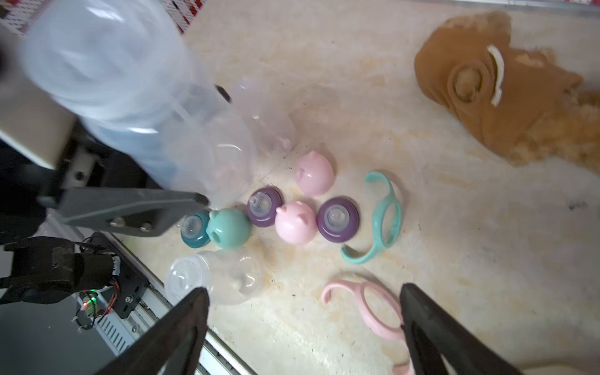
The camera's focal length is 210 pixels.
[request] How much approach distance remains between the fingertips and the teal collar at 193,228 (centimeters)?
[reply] About 24.7 centimeters, forward only.
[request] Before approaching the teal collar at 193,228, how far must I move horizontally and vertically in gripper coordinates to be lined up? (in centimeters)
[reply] It's 20.3 centimeters left and 15.2 centimeters down.
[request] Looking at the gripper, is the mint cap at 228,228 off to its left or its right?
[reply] I'm going with left.
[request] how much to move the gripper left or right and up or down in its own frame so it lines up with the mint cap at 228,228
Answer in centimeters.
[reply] Go 12.4 centimeters left and 12.9 centimeters down.
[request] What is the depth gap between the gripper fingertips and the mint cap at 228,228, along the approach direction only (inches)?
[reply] Something like 8.5 inches.
